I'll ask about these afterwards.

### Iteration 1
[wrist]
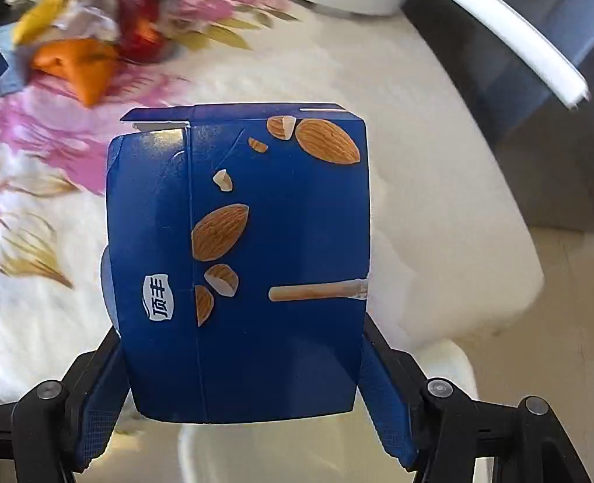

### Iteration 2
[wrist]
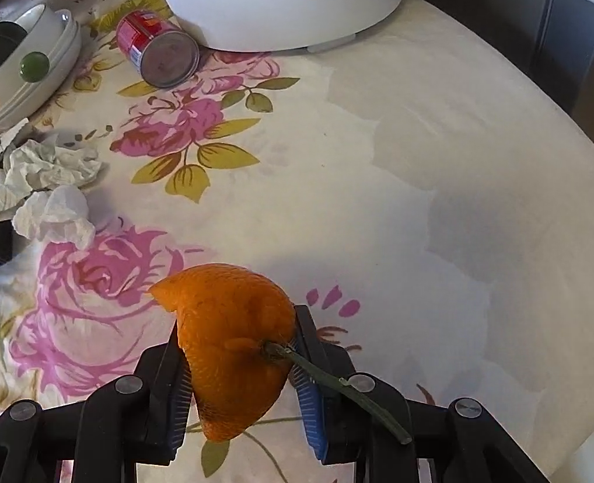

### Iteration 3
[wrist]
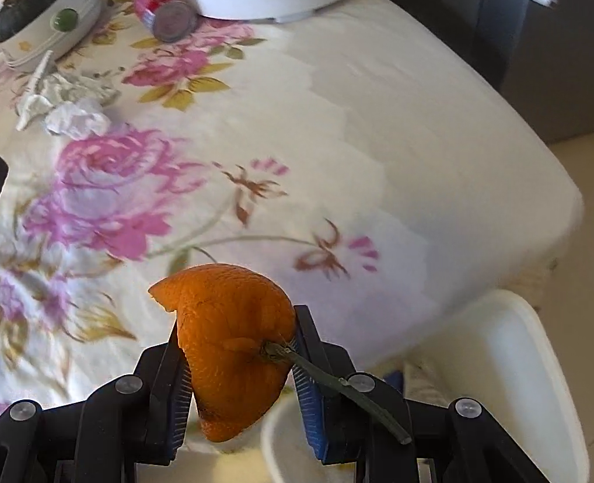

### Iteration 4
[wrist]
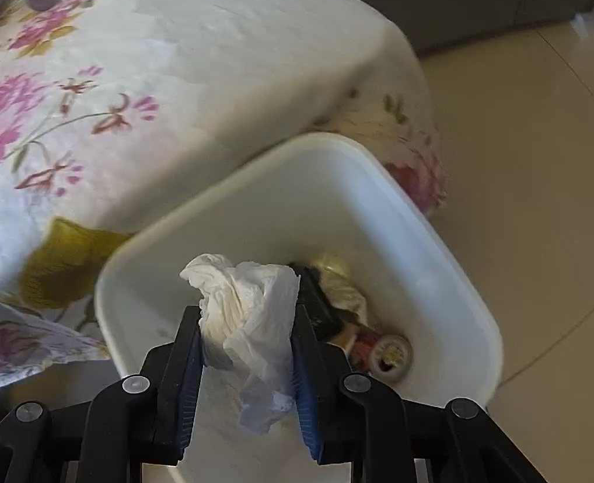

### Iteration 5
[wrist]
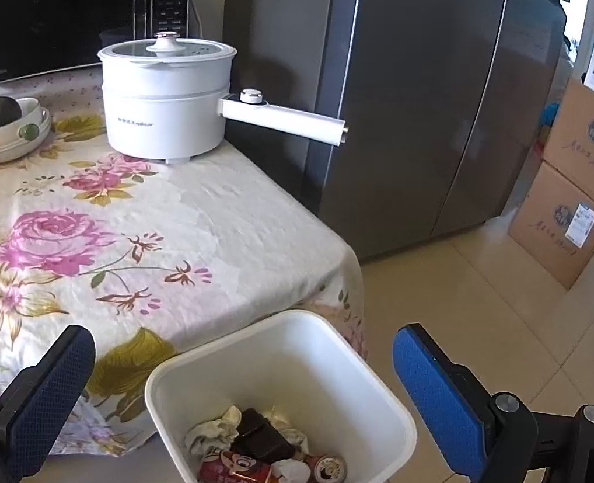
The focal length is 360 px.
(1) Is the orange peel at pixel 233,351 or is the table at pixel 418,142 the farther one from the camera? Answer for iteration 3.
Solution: The table
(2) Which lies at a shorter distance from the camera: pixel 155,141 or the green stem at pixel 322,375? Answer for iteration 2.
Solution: The green stem at pixel 322,375
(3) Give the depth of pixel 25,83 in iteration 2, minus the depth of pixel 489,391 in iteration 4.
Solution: 2.7 inches
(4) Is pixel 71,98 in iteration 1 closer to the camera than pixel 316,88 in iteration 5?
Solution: Yes
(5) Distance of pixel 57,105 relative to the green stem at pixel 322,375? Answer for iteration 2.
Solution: 14.4 inches
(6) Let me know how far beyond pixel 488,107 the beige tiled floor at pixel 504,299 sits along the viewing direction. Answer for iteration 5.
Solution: 5.2 inches
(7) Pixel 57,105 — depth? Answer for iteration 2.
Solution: 11.4 inches
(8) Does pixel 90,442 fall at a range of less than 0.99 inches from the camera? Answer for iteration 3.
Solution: No
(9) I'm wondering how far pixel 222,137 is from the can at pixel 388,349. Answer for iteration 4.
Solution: 10.8 inches
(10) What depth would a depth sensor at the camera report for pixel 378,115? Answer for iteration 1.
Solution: 10.3 inches
